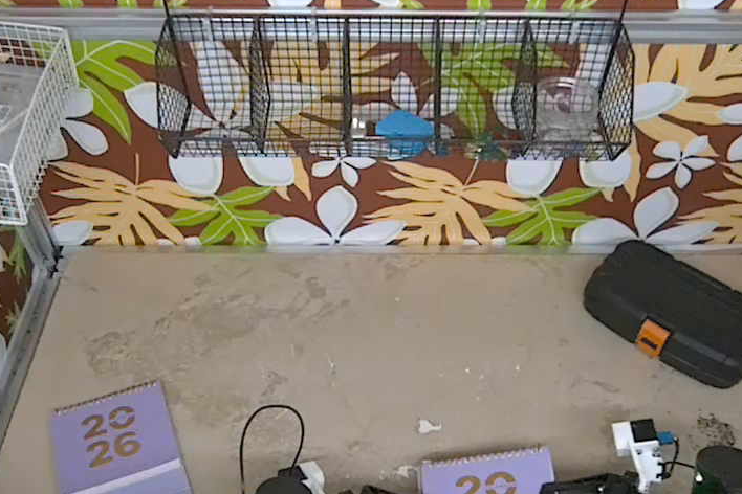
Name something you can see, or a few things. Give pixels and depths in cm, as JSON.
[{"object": "blue object in basket", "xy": [408, 135], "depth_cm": 95.6}, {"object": "black tool case orange latch", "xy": [706, 329], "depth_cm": 106.1}, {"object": "black wire basket back", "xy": [260, 72], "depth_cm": 98.8}]
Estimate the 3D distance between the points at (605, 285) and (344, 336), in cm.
38.9
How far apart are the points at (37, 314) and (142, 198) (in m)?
0.250
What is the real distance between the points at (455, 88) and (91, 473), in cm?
68.4
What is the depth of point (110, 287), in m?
1.194
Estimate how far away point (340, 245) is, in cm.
127.5
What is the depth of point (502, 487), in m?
0.880
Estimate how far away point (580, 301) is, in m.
1.164
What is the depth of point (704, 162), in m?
1.143
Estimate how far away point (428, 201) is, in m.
1.205
